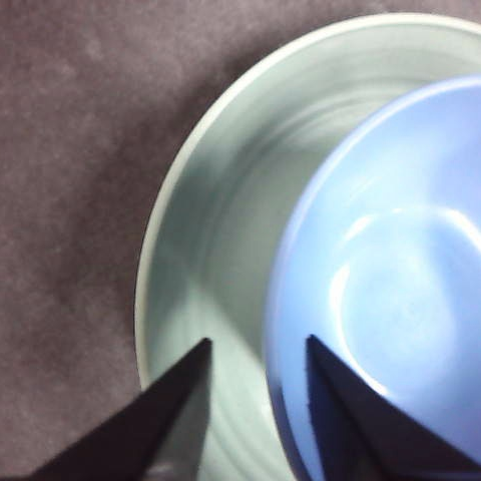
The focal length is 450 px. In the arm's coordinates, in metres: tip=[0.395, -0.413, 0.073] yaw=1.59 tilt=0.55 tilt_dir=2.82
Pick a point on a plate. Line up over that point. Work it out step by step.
Plate: at (244, 167)
Going straight down, the gripper lands at: (264, 350)
Gap right in the picture ≈ -0.002 m
Gap up in the picture ≈ 0.059 m
Picture right, in the arm's axes = (cos(yaw), sin(yaw)) = (cos(1.59), sin(1.59)) = (-0.019, 1.000)
Picture up, in the arm's axes = (-sin(yaw), cos(yaw)) = (-1.000, -0.019)
Move = gap right × picture right + gap up × picture up = -0.002 × (-0.019, 1.000) + 0.059 × (-1.000, -0.019) = (-0.059, -0.003) m
Goal = tip + move = (0.395, -0.413) + (-0.059, -0.003) = (0.336, -0.416) m
Length of the move = √((-0.059)² + (-0.003)²) = 0.059 m
Lined up to begin with (within 0.02 m)? 0.059 ≥ 0.02, so no
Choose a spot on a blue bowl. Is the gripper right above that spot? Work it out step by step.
Blue bowl: at (426, 258)
Going straight down, the gripper lands at: (264, 350)
Gap right in the picture ≈ 0.067 m
Gap up in the picture ≈ 0.030 m
Picture right, in the arm's axes = (cos(yaw), sin(yaw)) = (cos(1.59), sin(1.59)) = (-0.019, 1.000)
Picture up, in the arm's axes = (-sin(yaw), cos(yaw)) = (-1.000, -0.019)
Move = gap right × picture right + gap up × picture up = 0.067 × (-0.019, 1.000) + 0.030 × (-1.000, -0.019) = (-0.031, 0.066) m
Goal = tip + move = (0.395, -0.413) + (-0.031, 0.066) = (0.364, -0.347) m
Length of the move = √((-0.031)² + 0.066²) = 0.073 m
Lined up (within 0.02 m)? 0.073 ≥ 0.02, so no
